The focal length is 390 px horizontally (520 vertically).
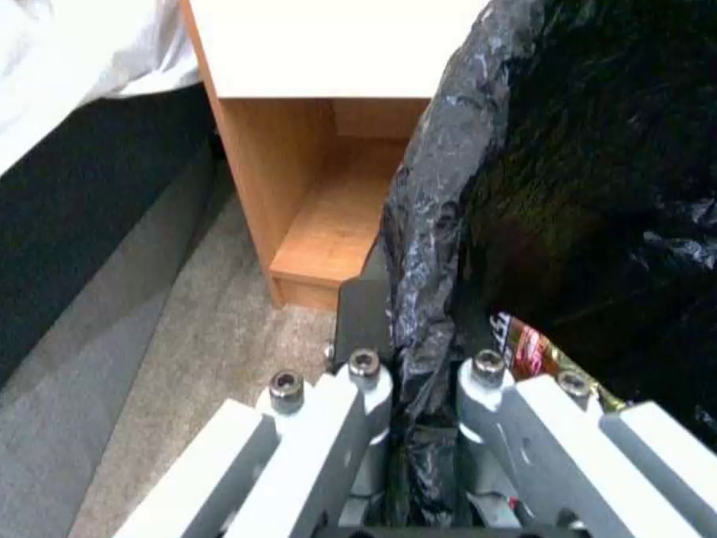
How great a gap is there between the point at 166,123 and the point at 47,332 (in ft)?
0.777

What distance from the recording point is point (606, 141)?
168mm

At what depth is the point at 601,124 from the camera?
0.532ft

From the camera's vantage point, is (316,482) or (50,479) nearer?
(316,482)

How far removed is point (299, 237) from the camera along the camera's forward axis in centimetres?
62.1

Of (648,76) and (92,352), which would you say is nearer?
(648,76)

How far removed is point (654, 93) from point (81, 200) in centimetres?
49.4

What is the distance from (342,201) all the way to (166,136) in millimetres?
272

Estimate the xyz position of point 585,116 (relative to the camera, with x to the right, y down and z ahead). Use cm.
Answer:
(9.3, -4.7, 15.8)

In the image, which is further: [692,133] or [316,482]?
[692,133]

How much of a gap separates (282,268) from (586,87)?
1.606 feet

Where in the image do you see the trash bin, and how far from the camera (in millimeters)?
(589, 146), 169 millimeters

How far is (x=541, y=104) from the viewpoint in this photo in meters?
0.143

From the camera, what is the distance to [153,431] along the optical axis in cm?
53.1

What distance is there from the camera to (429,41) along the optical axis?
347mm

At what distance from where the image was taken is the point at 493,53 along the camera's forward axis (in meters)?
0.105

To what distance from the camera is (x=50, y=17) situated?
0.284 meters

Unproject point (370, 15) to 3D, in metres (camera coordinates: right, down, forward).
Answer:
(0.010, -0.170, 0.349)
